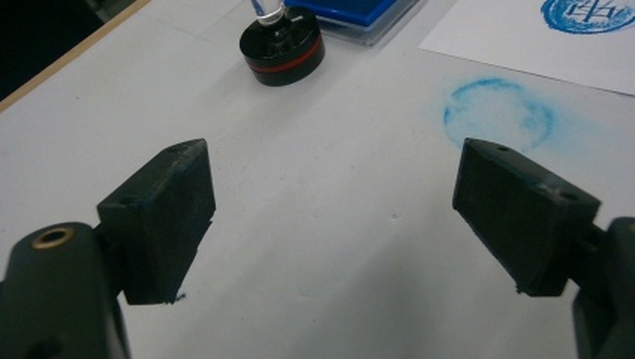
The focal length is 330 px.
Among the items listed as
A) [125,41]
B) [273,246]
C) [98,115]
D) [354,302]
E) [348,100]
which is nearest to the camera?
[354,302]

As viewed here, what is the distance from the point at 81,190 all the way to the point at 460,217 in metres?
0.233

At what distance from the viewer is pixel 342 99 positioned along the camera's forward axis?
0.620ft

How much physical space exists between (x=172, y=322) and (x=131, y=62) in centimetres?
25.8

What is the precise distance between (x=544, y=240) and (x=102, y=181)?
0.791 ft

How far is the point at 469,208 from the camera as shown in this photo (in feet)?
0.324

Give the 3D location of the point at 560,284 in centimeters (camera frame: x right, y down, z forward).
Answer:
(5.6, 2.4, 7.4)

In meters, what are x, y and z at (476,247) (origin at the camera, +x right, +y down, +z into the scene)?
(0.061, 0.026, 0.124)

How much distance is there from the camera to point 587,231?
0.226ft

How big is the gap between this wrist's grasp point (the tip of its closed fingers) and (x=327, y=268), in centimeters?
5.1

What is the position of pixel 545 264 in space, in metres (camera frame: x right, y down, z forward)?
(0.051, 0.019, 0.072)

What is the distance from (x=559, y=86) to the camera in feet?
0.496

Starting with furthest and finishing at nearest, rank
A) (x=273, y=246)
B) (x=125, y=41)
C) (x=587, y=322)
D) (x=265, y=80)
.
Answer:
(x=125, y=41)
(x=265, y=80)
(x=273, y=246)
(x=587, y=322)

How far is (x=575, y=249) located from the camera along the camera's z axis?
0.229 ft

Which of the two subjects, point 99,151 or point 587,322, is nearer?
point 587,322

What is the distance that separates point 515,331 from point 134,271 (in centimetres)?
11.5

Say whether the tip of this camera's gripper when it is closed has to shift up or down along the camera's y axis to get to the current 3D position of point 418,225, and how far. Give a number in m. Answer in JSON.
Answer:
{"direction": "down", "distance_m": 0.023}

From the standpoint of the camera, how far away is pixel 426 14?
20.9 centimetres

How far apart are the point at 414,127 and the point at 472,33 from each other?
0.247 feet

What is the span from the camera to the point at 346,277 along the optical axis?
0.133m

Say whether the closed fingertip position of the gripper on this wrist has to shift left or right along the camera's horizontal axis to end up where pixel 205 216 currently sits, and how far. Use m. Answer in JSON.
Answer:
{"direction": "left", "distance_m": 0.038}

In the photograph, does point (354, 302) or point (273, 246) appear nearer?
point (354, 302)

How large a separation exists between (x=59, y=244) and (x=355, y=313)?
9.7cm

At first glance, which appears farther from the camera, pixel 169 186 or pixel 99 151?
pixel 99 151

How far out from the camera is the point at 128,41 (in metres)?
0.330

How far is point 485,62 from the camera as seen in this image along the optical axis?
0.172m

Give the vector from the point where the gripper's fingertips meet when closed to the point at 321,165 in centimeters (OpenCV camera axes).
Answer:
(-0.3, -0.3, 6.0)
